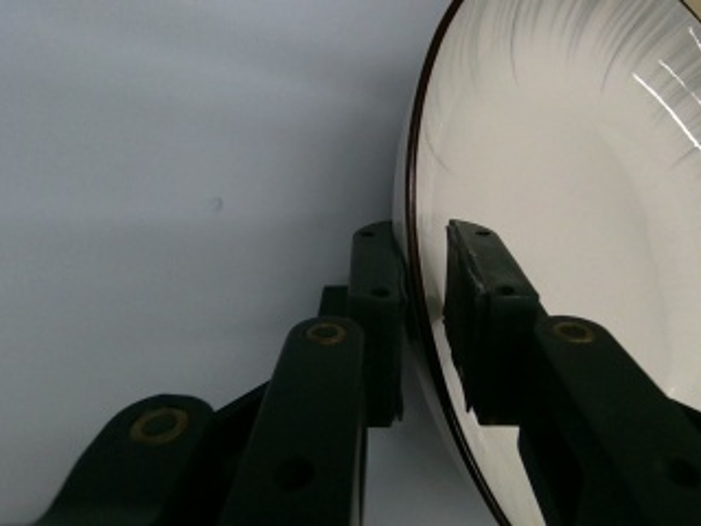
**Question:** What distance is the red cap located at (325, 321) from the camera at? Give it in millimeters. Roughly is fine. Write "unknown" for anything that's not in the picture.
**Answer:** unknown

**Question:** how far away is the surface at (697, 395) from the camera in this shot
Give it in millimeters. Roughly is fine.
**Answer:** 154mm

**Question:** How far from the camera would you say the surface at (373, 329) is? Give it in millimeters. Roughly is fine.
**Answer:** 75mm

